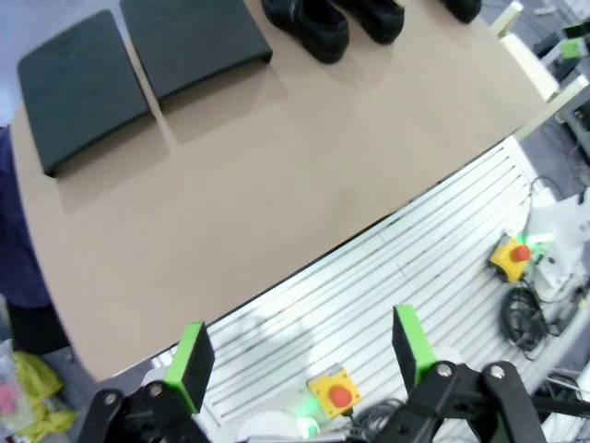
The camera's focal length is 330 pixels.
Input: Quick one: depth of the point at (244, 182)?
Output: 21.1 inches
Input: In the actual world, the point at (454, 116) is how far from the point at (300, 15)?
Output: 14.6 inches
Input: Which object, the point at (300, 15) or the point at (523, 113), has more distance to the camera?
Output: the point at (523, 113)
